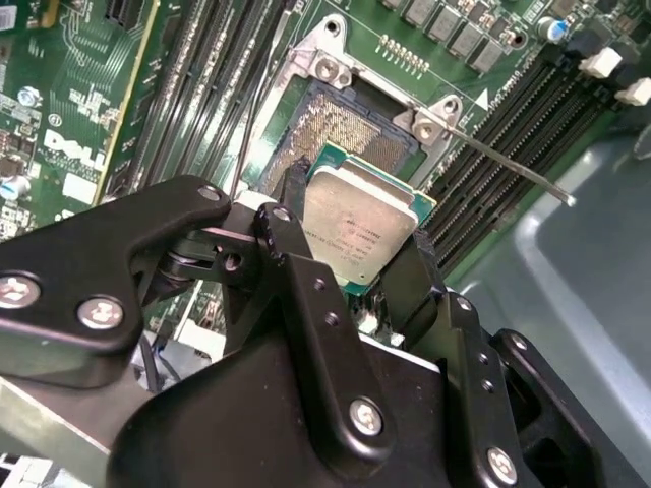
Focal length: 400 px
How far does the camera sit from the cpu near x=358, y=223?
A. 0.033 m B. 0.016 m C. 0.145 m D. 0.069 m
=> C. 0.145 m
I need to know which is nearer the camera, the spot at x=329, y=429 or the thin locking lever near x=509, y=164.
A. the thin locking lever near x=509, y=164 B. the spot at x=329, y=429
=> B. the spot at x=329, y=429
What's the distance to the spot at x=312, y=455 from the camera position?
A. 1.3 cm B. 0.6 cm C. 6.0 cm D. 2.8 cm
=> C. 6.0 cm
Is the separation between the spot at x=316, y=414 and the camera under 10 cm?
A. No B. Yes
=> B. Yes
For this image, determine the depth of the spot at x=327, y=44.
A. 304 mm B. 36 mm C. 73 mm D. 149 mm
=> D. 149 mm
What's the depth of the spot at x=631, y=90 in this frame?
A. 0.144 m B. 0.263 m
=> A. 0.144 m
